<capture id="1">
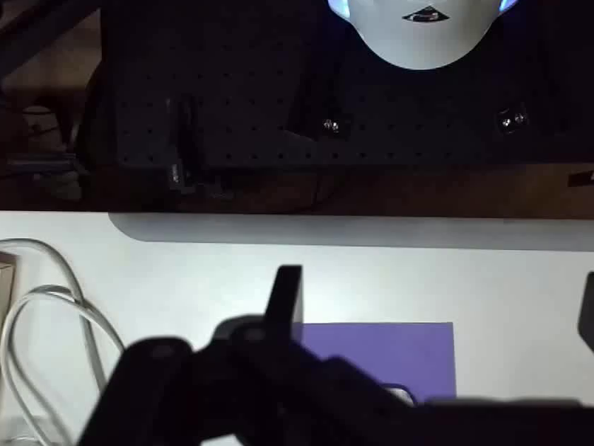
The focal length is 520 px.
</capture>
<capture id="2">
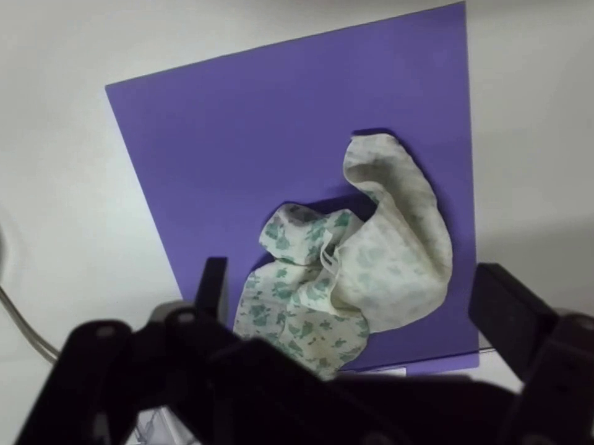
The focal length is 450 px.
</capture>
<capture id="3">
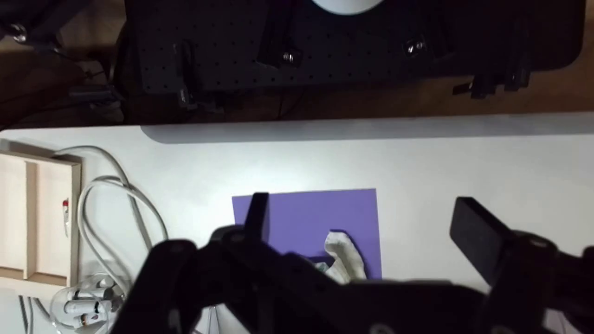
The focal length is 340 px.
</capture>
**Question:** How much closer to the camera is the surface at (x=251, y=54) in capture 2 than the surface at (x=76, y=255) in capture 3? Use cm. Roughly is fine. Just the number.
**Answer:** 35

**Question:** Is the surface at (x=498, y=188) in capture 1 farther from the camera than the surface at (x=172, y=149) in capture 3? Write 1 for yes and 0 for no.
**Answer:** 1

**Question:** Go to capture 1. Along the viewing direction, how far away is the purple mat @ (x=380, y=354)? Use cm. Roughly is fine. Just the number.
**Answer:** 60

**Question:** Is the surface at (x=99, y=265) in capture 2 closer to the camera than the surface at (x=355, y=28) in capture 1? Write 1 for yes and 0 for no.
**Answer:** 1

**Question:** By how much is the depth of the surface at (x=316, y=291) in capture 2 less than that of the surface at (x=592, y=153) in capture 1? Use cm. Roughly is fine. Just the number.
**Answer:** 17

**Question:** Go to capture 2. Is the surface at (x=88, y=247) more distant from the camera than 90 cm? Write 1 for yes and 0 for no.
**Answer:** 0

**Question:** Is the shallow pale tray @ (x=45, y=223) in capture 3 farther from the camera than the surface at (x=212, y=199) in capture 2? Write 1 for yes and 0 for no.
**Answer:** 1

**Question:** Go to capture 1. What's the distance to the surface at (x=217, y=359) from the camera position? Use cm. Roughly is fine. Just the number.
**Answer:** 12

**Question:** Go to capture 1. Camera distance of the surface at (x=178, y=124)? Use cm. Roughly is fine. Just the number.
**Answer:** 58

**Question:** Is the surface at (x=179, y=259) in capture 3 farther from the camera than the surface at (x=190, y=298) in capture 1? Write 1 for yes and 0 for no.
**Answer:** 0

